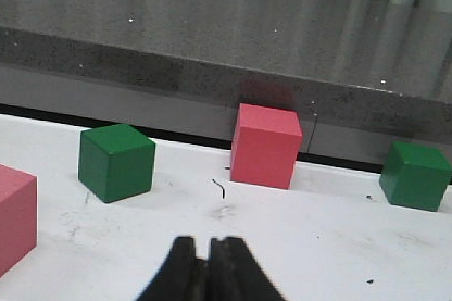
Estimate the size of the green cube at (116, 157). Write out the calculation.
True size ~ 6.8 cm
Endpoints: (116, 124), (116, 199)
Size in pixels = 199 - 124 = 75 px
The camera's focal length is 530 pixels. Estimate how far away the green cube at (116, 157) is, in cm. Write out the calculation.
Depth = focal length * true size / size in pixels = 530 * 6.8 / 75 = 48.1 cm
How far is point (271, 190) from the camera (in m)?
0.520
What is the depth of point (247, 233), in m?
0.449
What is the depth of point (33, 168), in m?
0.485
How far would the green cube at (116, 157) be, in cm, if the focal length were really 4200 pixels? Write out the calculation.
Depth = focal length * true size / size in pixels = 4200 * 6.8 / 75 = 380.8 cm
